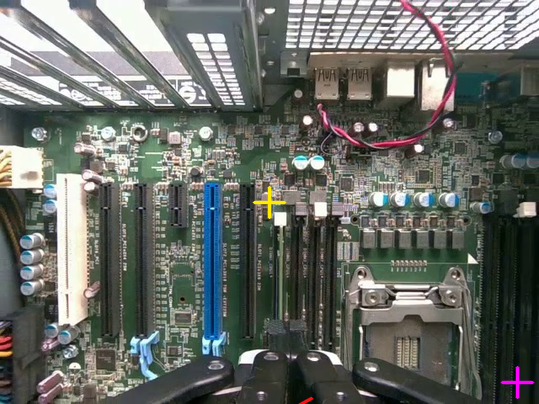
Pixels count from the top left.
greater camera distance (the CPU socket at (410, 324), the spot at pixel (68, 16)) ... The CPU socket at (410, 324)
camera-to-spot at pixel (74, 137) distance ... 7.7 inches
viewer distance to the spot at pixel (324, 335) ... 7.7 inches
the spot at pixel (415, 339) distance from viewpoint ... 7.7 inches
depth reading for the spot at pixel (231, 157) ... 7.7 inches
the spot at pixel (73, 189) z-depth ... 7.4 inches
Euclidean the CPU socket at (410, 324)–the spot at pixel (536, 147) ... 5.1 inches
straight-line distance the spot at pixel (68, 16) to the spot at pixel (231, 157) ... 4.3 inches
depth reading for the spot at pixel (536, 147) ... 7.7 inches
